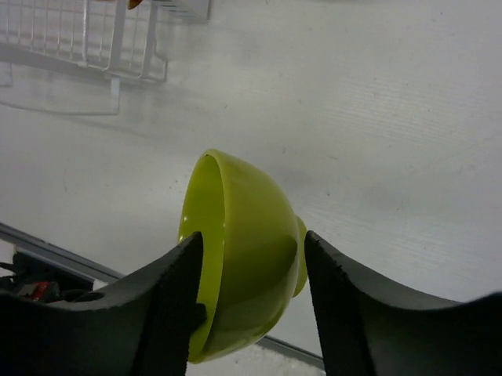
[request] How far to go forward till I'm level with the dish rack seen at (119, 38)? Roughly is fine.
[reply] Around 28 cm
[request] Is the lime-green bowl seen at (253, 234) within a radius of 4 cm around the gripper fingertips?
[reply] Yes
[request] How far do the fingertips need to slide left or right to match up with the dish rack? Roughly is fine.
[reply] Left by 16 cm
